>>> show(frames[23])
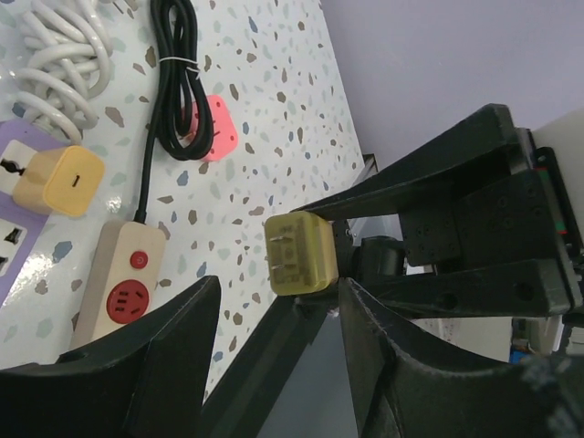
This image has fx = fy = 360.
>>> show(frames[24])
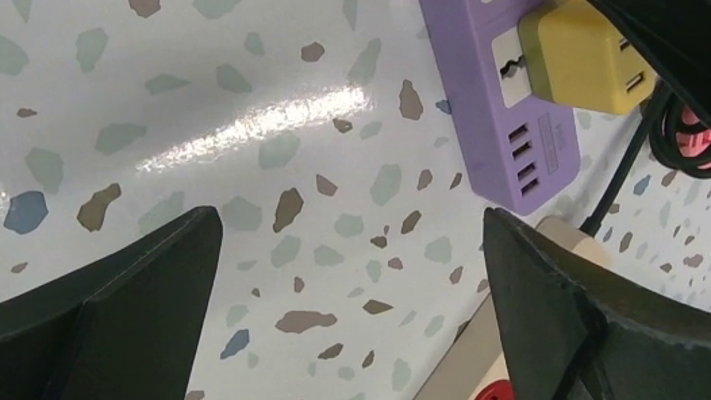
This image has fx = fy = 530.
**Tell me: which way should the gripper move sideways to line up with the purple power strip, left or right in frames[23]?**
left

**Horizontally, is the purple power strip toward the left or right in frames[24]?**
right

